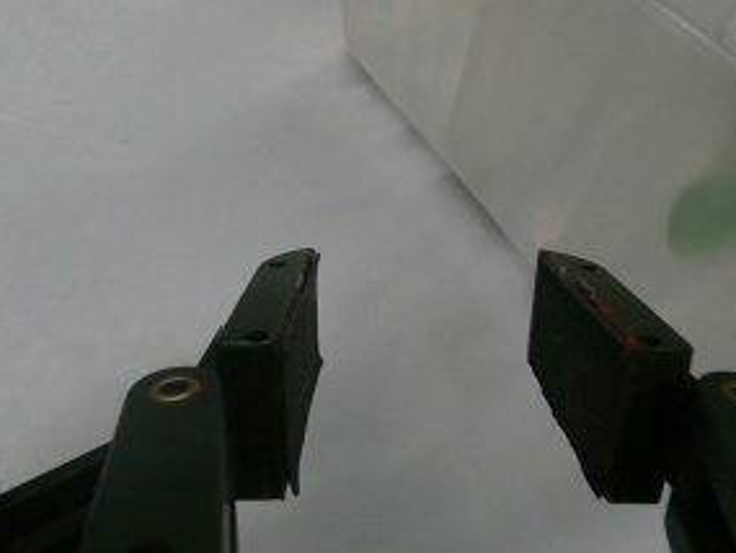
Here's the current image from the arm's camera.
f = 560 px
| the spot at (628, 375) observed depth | 0.072 meters |
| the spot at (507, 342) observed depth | 0.163 meters |
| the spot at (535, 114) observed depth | 0.136 meters |
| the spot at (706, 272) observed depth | 0.111 meters |
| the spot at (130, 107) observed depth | 0.203 meters |
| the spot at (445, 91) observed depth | 0.169 meters |
